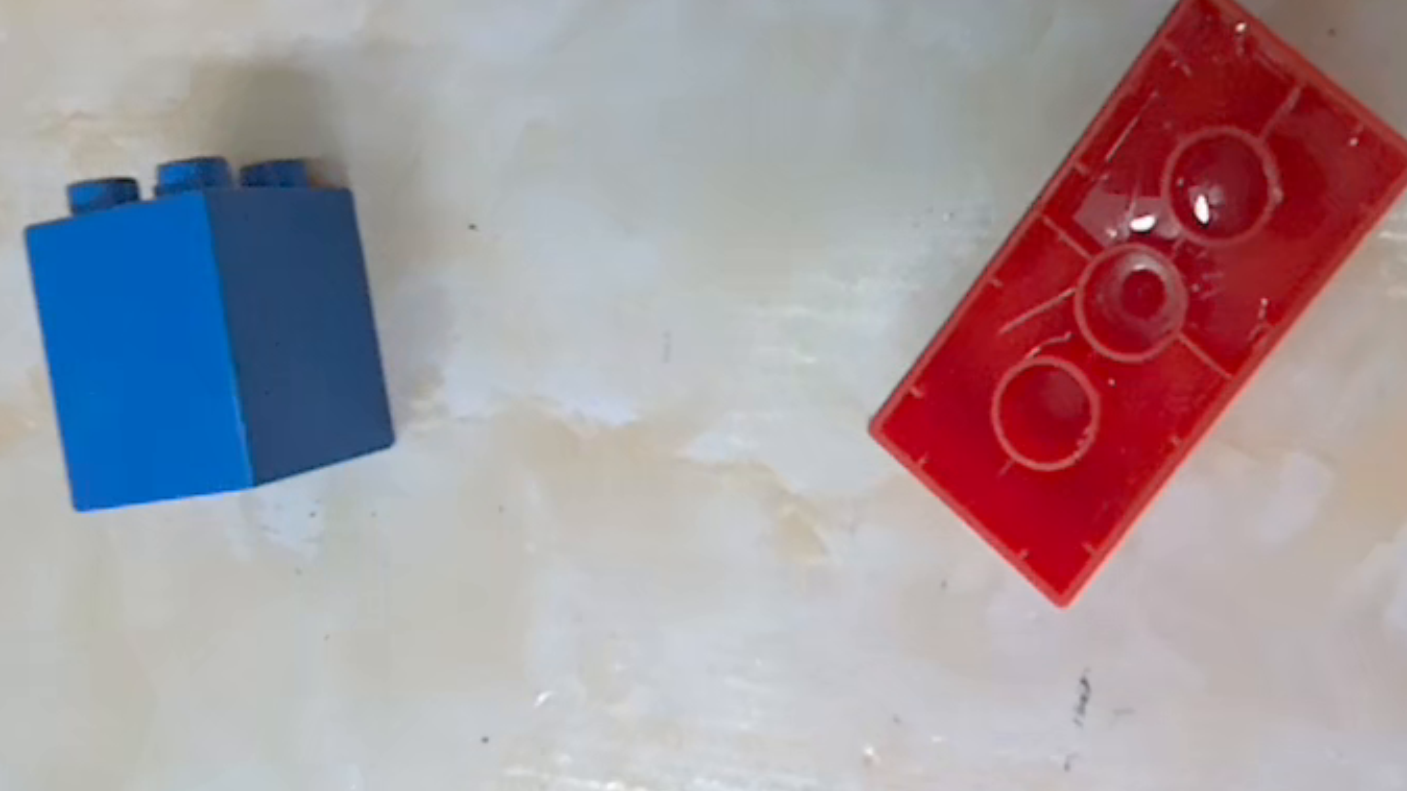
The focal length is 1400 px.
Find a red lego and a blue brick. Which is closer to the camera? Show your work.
Red lego: pixel (1226, 182), depth ≈ 15.9 cm
Blue brick: pixel (211, 339), depth ≈ 18.8 cm
Depths: 15.9 < 18.8
Closer to the camera: red lego
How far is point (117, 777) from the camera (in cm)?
24.1
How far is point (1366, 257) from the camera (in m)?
0.177
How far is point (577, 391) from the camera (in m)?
0.209
